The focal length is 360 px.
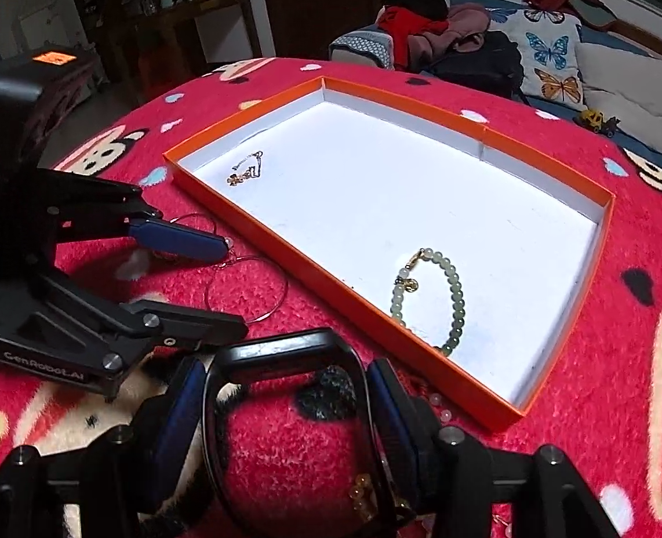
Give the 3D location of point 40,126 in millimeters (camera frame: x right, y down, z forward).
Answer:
(-96, -50, 83)

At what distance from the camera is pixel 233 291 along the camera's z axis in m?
0.199

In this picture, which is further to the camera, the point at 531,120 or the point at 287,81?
the point at 287,81

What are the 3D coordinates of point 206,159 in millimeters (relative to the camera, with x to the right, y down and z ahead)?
(-109, -98, 292)

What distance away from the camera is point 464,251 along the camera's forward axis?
205mm

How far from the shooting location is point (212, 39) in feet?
7.966

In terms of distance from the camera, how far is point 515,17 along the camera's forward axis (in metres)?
1.116

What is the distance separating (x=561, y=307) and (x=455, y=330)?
0.233 ft

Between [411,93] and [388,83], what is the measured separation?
0.044 m

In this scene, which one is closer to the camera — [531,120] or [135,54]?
[531,120]

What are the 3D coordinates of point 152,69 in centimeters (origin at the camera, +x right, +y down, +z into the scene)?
(-133.7, -157.6, 219.5)

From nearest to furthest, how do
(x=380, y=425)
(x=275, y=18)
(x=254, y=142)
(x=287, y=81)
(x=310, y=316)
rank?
(x=380, y=425), (x=310, y=316), (x=254, y=142), (x=287, y=81), (x=275, y=18)

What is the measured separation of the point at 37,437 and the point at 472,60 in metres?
1.527

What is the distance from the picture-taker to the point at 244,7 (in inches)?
79.73

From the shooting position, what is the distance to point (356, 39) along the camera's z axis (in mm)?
1121

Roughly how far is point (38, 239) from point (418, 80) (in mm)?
439

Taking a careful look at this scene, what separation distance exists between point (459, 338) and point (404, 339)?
0.042 metres

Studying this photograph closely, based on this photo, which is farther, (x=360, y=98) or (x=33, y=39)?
(x=33, y=39)

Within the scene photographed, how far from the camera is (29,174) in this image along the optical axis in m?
0.111

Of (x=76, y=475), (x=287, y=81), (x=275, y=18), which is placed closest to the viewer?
(x=76, y=475)

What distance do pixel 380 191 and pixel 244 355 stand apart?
168 millimetres

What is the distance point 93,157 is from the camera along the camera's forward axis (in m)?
0.362

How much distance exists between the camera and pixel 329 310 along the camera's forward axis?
188 mm
